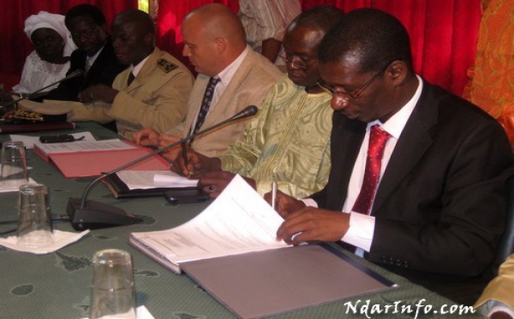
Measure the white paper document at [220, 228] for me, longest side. 0.31 m
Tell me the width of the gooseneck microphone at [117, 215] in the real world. 0.13 m
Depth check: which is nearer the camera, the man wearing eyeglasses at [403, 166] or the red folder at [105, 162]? the man wearing eyeglasses
